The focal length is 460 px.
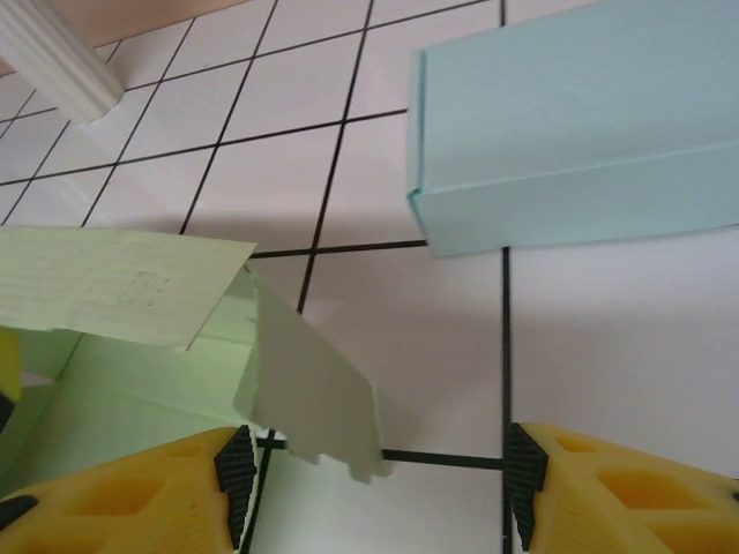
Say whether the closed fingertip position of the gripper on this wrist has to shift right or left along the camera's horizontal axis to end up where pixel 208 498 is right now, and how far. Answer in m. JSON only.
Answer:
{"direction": "left", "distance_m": 0.028}

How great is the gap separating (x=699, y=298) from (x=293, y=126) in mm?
250

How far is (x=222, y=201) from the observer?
11.57 inches

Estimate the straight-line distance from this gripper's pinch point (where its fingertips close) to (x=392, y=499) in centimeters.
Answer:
9.1

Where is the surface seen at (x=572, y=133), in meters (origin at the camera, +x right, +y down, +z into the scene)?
(0.079, -0.058, 0.176)

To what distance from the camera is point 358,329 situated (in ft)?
0.698

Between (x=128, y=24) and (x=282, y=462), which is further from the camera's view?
(x=128, y=24)

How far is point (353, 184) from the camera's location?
0.860 ft

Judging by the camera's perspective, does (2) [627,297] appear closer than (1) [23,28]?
Yes

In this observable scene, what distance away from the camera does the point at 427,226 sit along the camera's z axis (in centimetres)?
20.2

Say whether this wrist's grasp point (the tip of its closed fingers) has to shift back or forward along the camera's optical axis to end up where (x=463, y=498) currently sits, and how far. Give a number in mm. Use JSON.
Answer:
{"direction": "forward", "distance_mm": 70}

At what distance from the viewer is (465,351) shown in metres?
0.190

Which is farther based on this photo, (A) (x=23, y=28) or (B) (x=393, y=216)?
(A) (x=23, y=28)

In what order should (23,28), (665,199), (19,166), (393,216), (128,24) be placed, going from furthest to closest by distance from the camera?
(128,24) → (19,166) → (23,28) → (393,216) → (665,199)

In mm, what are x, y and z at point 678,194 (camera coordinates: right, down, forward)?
(116, -33, 170)

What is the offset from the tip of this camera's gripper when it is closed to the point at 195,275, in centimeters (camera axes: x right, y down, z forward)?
(-4.6, -3.6, 2.3)

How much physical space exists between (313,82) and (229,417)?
0.239 m

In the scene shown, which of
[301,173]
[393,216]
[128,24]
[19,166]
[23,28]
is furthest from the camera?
[128,24]

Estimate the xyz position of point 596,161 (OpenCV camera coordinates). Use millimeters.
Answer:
(83, -44, 166)

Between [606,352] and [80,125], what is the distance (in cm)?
46.9

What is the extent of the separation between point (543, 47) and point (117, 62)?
1.453ft

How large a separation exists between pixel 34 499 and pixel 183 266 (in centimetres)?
6.6

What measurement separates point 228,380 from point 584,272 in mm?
171

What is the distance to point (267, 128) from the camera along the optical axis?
12.53 inches

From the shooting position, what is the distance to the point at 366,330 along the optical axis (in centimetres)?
21.1

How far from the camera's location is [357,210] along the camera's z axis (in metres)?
0.251

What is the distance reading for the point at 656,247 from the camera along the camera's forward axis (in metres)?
0.186
